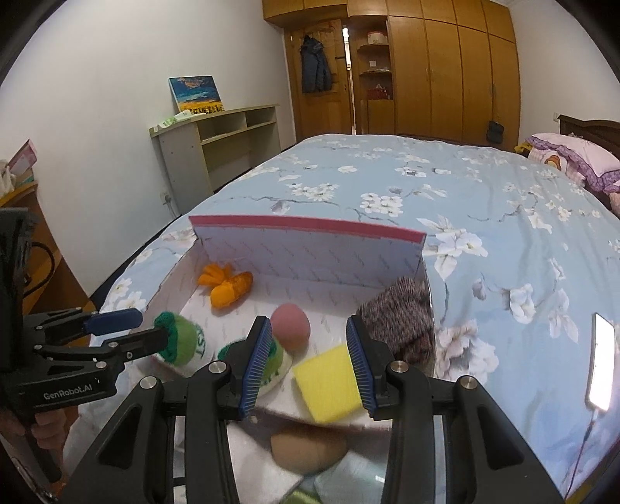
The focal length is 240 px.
> Tell me the distance from the viewpoint to the yellow sponge located at (329, 385).
(A) 9.2 centimetres (B) 5.0 centimetres (C) 17.0 centimetres (D) 2.7 centimetres
(C)
> Tell me the distance from the viewpoint to the spot at pixel (508, 269).
(A) 37.1 centimetres (B) 26.0 centimetres
(B)
> Tell me the distance from the viewpoint to the grey knitted sock located at (401, 319).
(A) 31.3 centimetres (B) 57.7 centimetres (C) 9.2 centimetres (D) 17.0 centimetres
(D)
> Tell me the distance from the viewpoint to the spot at pixel (262, 281).
(A) 50.4 centimetres (B) 30.1 centimetres (C) 84.5 centimetres (D) 18.0 centimetres
(B)
> Tell me the distance from the viewpoint to the spot at pixel (439, 135).
(A) 381.8 centimetres (B) 219.4 centimetres
(B)
